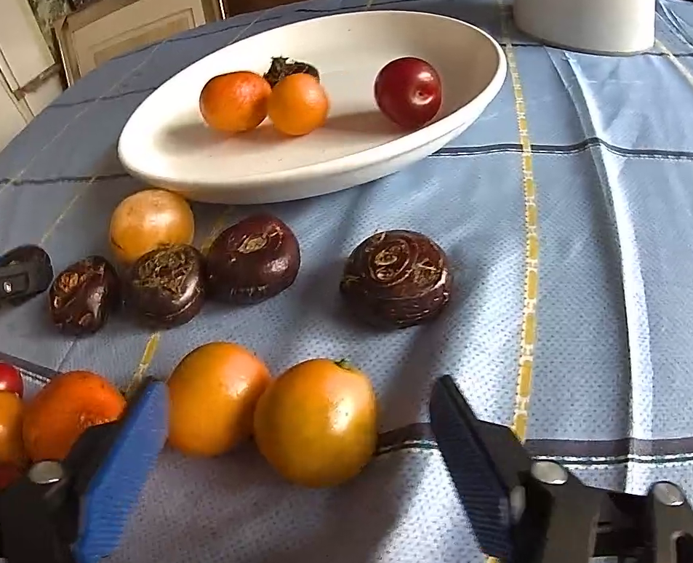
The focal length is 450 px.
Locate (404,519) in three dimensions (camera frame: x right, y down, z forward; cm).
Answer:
(1.9, 7.0, 11.9)

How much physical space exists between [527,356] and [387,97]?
0.153 metres

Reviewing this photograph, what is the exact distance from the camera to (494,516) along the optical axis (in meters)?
0.072

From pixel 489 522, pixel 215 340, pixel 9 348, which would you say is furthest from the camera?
pixel 9 348

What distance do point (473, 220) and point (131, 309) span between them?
0.555 feet

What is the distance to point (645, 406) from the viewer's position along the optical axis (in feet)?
0.403

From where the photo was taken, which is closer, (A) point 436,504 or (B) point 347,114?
(A) point 436,504

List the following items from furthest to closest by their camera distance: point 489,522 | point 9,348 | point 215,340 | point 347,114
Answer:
point 347,114 > point 9,348 > point 215,340 > point 489,522

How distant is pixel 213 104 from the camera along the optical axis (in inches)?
10.02

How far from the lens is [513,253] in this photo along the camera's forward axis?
179mm

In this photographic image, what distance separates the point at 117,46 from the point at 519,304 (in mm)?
1434

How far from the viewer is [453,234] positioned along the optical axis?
19.4 centimetres

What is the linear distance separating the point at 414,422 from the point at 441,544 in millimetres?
41

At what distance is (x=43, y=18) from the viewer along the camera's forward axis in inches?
42.94

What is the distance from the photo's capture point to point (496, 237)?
0.613 feet

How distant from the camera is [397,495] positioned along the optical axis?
4.90 inches

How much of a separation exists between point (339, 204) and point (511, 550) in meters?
0.183

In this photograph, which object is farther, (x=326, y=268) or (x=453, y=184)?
(x=453, y=184)

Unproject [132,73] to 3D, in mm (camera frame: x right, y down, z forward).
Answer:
(-283, -282, 507)

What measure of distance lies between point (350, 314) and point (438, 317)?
35mm

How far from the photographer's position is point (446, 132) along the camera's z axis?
0.190 metres

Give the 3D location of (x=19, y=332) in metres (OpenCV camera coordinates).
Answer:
(-0.190, 0.032, 0.212)

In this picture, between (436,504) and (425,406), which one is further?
(425,406)
